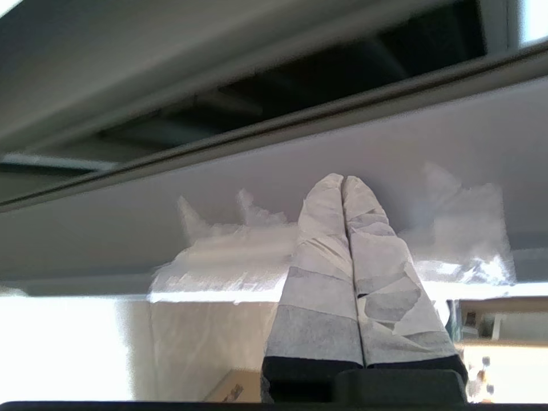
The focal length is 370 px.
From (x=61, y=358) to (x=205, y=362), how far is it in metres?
0.53

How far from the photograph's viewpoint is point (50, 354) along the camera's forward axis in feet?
3.48

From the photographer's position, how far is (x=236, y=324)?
1.64m

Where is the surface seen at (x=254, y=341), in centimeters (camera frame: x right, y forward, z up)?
(-8.6, 169.9, -61.9)

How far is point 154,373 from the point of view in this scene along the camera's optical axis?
4.202 ft

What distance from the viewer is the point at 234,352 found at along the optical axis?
1.59m

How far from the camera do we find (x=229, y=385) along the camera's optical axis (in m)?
1.53

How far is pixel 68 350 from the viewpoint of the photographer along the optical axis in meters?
1.09

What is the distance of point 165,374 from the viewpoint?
1.31m

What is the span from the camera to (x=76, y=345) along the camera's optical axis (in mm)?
1114

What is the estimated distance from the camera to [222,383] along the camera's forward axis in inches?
59.16

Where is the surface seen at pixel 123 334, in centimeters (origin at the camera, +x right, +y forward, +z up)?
(-47.8, 122.9, -41.2)

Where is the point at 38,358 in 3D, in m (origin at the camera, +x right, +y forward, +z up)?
(-0.618, 1.036, -0.406)
